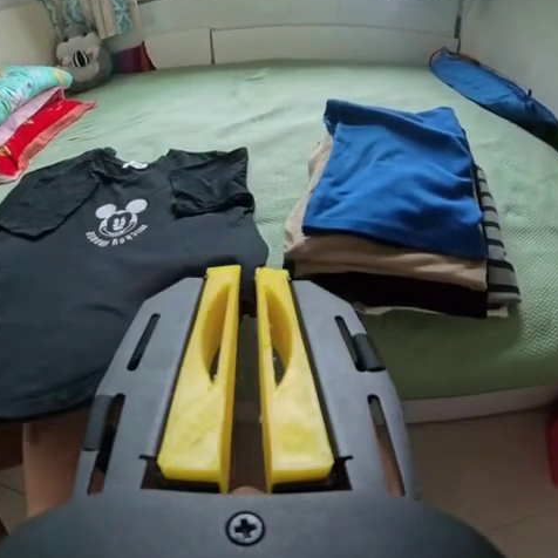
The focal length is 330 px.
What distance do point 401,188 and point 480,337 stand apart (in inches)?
9.41

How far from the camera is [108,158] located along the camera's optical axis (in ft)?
2.517

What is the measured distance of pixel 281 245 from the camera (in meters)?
0.547

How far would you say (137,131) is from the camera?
38.04 inches

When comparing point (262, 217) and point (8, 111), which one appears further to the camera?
point (8, 111)

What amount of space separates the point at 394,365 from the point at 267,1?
1.883 metres

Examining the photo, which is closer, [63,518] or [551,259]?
[63,518]

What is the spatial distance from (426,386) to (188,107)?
1179 millimetres

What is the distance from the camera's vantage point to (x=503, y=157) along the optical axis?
2.471 feet

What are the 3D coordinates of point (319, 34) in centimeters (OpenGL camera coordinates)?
(24.0, 133.9, -151.0)

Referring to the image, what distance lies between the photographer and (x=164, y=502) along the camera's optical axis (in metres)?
0.047

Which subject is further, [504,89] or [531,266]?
[504,89]

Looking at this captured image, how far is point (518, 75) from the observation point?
1030 millimetres

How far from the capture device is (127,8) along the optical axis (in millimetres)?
1343

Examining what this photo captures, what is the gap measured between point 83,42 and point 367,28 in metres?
1.588

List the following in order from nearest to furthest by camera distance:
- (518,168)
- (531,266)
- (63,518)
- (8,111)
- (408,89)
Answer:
(63,518), (531,266), (518,168), (8,111), (408,89)

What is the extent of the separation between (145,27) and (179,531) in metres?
2.202

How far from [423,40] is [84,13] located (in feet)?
6.371

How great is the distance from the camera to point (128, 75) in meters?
1.618

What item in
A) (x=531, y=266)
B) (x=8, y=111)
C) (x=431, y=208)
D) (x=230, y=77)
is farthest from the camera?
(x=230, y=77)

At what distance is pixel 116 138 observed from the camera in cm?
95.0

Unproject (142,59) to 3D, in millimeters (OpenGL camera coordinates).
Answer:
(-803, 1324, -1604)

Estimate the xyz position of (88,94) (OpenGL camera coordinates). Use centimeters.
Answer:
(-104.2, 102.8, -145.7)
